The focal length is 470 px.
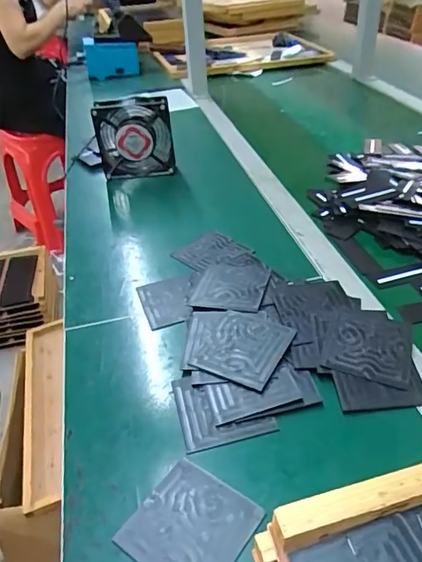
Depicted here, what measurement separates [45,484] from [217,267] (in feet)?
1.914

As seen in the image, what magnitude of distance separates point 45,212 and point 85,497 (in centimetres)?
174.9

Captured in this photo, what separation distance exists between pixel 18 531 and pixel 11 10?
150.1 cm

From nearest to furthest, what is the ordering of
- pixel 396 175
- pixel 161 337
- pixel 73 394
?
1. pixel 73 394
2. pixel 161 337
3. pixel 396 175

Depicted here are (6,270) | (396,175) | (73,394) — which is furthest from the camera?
(6,270)

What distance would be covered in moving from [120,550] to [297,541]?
0.412 feet

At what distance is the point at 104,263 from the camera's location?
60.1 centimetres

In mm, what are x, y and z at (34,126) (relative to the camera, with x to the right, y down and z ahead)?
(-629, -551, 1724)

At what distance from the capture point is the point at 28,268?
154.3 cm

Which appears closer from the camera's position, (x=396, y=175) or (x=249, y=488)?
(x=249, y=488)

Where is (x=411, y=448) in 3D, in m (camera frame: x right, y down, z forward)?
(0.162, 0.136, 0.374)

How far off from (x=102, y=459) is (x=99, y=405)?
0.055 m

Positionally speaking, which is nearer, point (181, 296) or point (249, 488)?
point (249, 488)

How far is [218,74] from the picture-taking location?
52.28 inches

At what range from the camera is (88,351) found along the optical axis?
19.27 inches

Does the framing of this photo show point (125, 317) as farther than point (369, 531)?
Yes

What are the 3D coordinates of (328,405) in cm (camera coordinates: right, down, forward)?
(10.4, 11.0, 40.9)

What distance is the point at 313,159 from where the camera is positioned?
147.5cm

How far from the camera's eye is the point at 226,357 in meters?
0.444

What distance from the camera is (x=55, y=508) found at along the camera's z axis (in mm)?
848

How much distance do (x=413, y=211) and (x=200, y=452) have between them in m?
0.457

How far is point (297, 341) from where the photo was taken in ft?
1.493

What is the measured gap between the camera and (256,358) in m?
0.439
